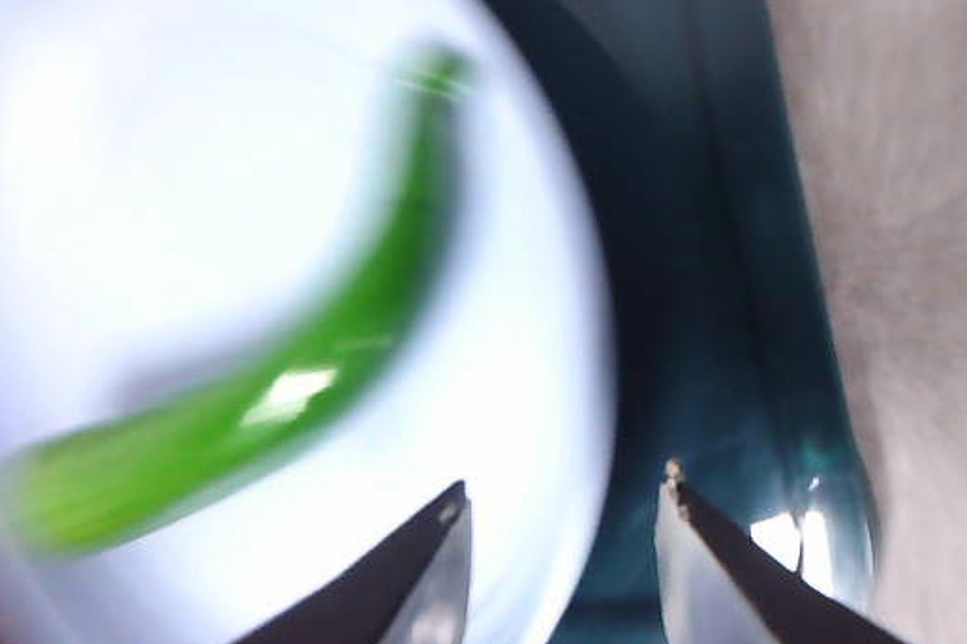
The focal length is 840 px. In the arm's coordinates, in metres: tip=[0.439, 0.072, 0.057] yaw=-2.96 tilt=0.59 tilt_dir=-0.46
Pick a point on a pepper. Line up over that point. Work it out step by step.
Pepper: at (94, 487)
Where the gripper would land: (660, 463)
Error right in the picture ≈ -0.125 m
Error up in the picture ≈ -0.013 m
Picture right, in the arm's axes = (cos(yaw), sin(yaw)) = (cos(-2.96), sin(-2.96)) = (-0.984, -0.181)
Picture up, in the arm's axes = (-sin(yaw), cos(yaw)) = (0.181, -0.984)
Move = error right * picture right + error up * picture up = -0.125 * (-0.984, -0.181) + (-0.013) * (0.181, -0.984) = (0.121, 0.035) m
New position = tip + move = (0.439, 0.072) + (0.121, 0.035) = (0.560, 0.107) m
Length of the move = sqrt(0.121^2 + 0.035^2) = 0.126 m
Lined up before moving (within 0.02 m)? 0.126 >= 0.02, so no
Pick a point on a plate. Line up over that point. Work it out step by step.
Plate: at (173, 59)
Where the gripper would land: (660, 463)
Error right in the picture ≈ -0.110 m
Error up in the picture ≈ 0.086 m
Picture right, in the arm's axes = (cos(yaw), sin(yaw)) = (cos(-2.96), sin(-2.96)) = (-0.984, -0.181)
Picture up, in the arm's axes = (-sin(yaw), cos(yaw)) = (0.181, -0.984)
Move = error right * picture right + error up * picture up = -0.110 * (-0.984, -0.181) + 0.086 * (0.181, -0.984) = (0.124, -0.065) m
New position = tip + move = (0.439, 0.072) + (0.124, -0.065) = (0.563, 0.007) m
Length of the move = sqrt(0.124^2 + (-0.065)^2) = 0.140 m
Lined up before moving (within 0.02 m)? 0.140 >= 0.02, so no
